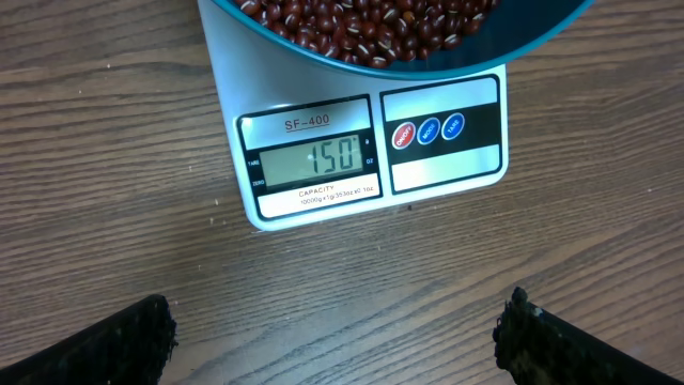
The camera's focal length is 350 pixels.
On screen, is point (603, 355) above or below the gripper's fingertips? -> below
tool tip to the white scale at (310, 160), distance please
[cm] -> 10.3cm
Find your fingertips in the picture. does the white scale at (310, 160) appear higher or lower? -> higher
